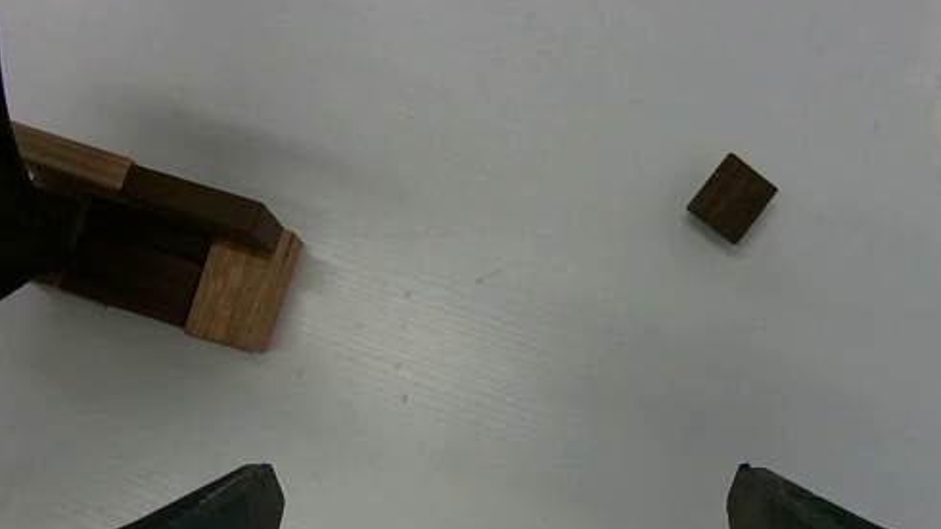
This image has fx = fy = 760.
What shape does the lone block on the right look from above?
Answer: Roughly rectangular
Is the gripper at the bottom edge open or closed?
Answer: Open
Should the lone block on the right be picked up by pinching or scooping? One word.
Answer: Pinching
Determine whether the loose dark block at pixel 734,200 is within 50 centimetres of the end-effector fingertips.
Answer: Yes.
